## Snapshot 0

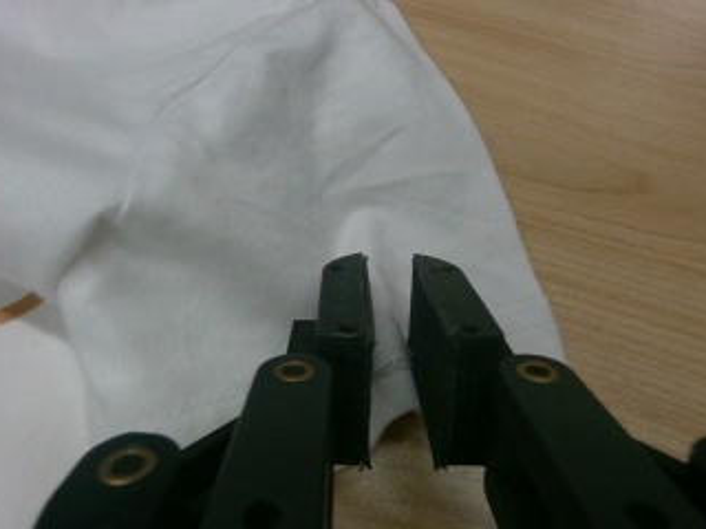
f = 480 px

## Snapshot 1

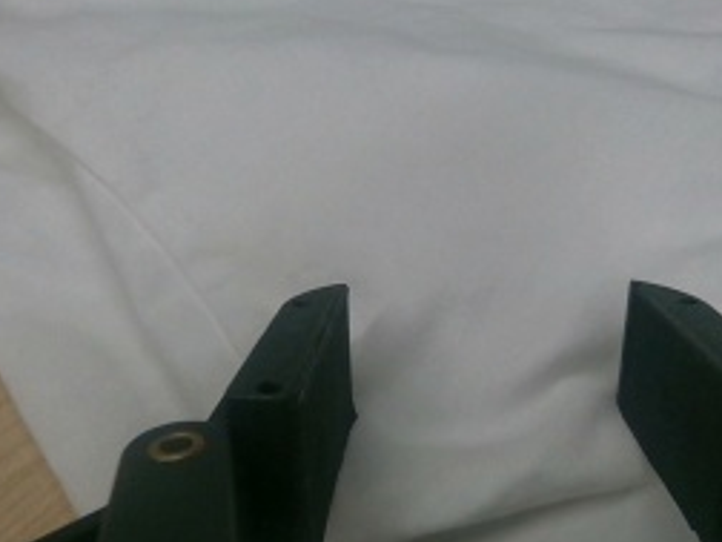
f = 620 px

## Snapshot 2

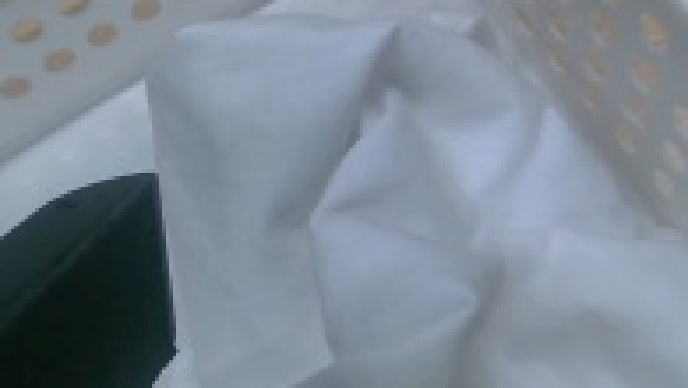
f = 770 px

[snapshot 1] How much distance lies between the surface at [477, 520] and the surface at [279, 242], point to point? Approx. 0.069 m.
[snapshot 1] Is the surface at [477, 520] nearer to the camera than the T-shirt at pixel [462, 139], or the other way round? The surface at [477, 520].
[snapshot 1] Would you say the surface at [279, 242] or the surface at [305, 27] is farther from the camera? The surface at [305, 27].
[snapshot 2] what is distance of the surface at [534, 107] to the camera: Approx. 0.183 m.
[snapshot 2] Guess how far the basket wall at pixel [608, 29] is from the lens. Approx. 0.161 m.
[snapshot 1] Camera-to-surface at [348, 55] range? Approx. 0.163 m.
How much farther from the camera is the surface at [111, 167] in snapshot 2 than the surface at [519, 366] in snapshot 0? 0.179 m.
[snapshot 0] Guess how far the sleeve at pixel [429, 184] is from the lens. Approx. 0.115 m.
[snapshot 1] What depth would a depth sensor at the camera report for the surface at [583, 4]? Approx. 0.164 m.
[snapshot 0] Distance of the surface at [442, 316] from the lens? Approx. 0.076 m.
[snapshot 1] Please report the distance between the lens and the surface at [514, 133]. Approx. 0.143 m.
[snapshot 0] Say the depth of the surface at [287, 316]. Approx. 0.095 m.
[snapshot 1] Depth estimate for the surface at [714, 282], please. Approx. 0.111 m.
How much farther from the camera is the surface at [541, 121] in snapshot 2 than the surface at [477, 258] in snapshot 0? 0.082 m.
